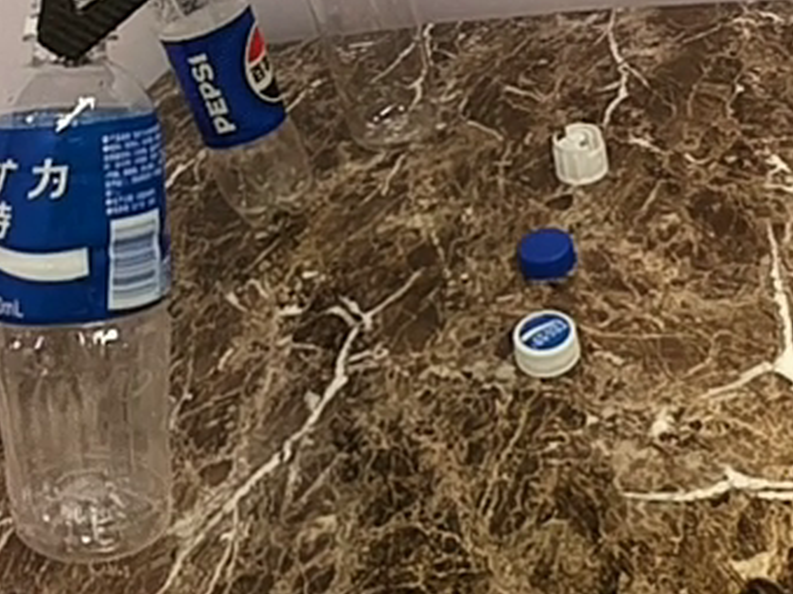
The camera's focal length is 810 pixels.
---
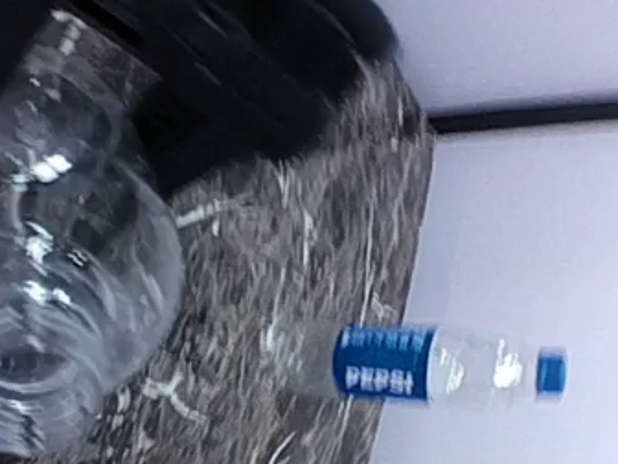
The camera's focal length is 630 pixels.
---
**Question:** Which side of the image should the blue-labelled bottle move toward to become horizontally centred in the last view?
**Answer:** left

